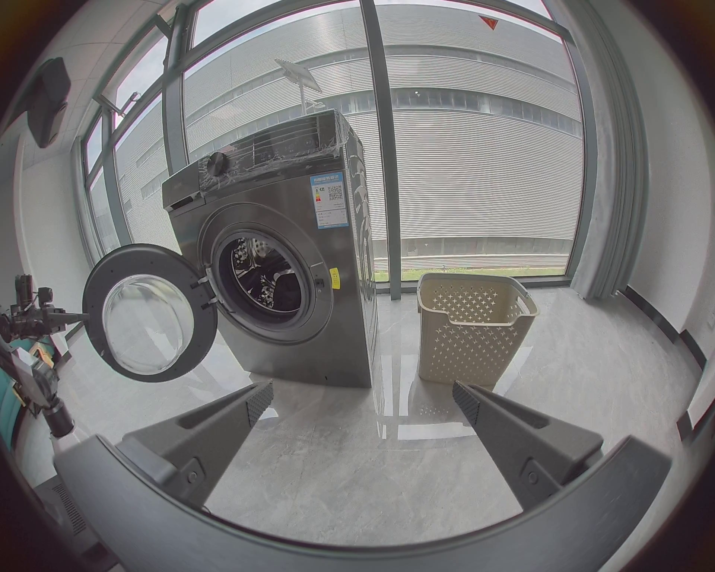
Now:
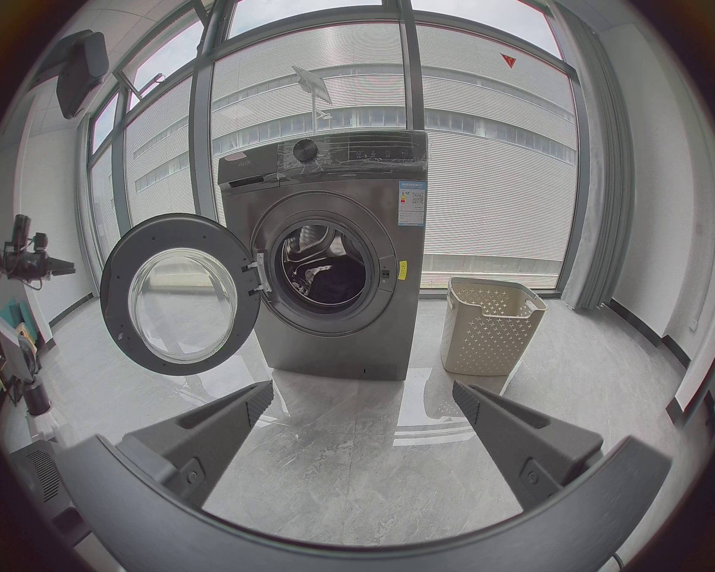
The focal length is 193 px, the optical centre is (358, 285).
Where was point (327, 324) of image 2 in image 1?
[279, 333]
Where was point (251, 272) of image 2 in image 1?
[201, 287]
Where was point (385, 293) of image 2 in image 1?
[324, 303]
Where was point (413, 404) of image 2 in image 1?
[376, 414]
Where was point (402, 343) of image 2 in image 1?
[356, 353]
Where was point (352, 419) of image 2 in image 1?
[312, 426]
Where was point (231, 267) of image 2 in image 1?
[181, 286]
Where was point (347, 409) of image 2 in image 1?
[309, 415]
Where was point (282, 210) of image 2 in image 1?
[214, 227]
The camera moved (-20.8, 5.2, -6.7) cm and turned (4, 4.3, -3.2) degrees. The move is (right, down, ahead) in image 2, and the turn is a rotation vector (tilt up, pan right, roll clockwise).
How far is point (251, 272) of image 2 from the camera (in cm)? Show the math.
In image 1: (201, 287)
Lens distortion: too large to triangulate
Estimated depth ≈ 52.1 cm
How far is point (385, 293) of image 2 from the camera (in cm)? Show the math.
In image 1: (324, 303)
Lens distortion: small
Without the rotation = (324, 303) rotated by (-4, -4.3, 3.2) degrees = (307, 315)
Disparity in x = 307 - 385 = -78 px
Pixels from centre = 307 - 358 = -51 px
Depth = (focal length · move right - pixels from centre · move ahead) / disparity = (193 · (-20.8) - (-51) · (-6.7)) / (-78) = (-4014.4 - 341.7) / (-78) = -4356.1 / (-78) = 55.8 cm
